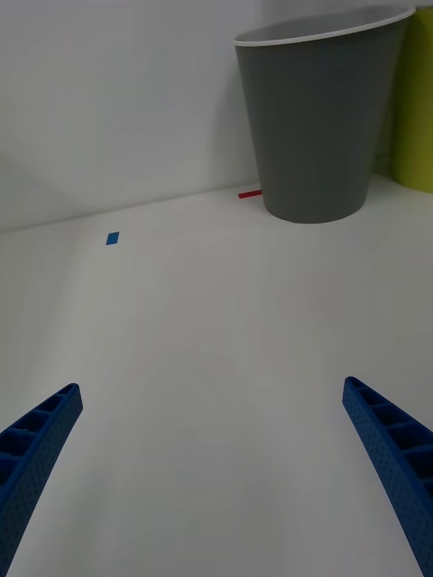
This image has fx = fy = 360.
- Find the distance between the spot at pixel column 338, row 142 and the gray bin near column 316, row 127.
Options: 1.0 in | 1.4 in | 0.6 in
- 1.4 in
- What's the camera depth reading for the gray bin near column 316, row 127?
Options: 25.9 in | 16.2 in
- 16.2 in
- Find the depth of the spot at pixel column 310, row 147.
Options: 31.0 in | 16.9 in
- 16.9 in
- What is the Euclidean distance between the spot at pixel column 100, row 67 and the spot at pixel column 229, row 210?
Options: 44.7 in | 11.0 in | 17.5 in | 28.0 in
- 11.0 in
- Work out how far the spot at pixel column 31, row 490 is from the camera's viewpoint.
Options: 4.4 in | 6.3 in | 8.9 in
- 4.4 in
- distance from camera to the spot at pixel column 338, row 142?
Options: 9.9 in | 16.7 in
- 16.7 in
- Give an estimate of the distance between the spot at pixel column 101, row 273 and the spot at pixel column 31, row 490.
Options: 16.2 in | 29.6 in
- 16.2 in
- Distance of the spot at pixel column 310, row 147 relative to the spot at pixel column 85, row 32?
Options: 13.6 in | 23.8 in
- 13.6 in
